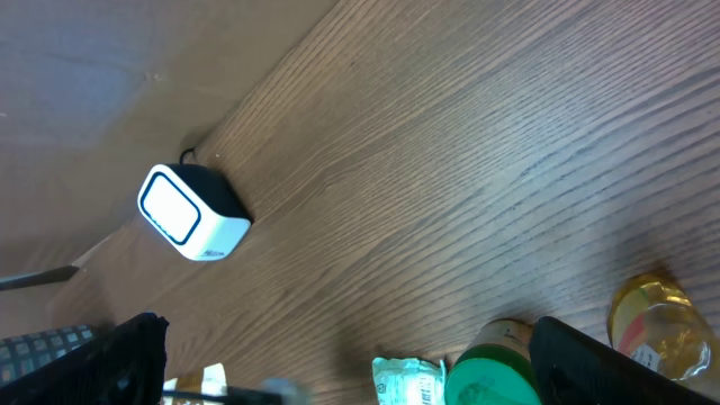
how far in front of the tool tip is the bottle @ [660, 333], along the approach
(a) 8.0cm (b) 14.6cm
a
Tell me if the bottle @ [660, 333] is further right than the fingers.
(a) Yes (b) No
a
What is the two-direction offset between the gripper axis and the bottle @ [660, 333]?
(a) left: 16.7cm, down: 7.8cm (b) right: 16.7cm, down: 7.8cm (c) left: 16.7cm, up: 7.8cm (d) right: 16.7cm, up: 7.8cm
b
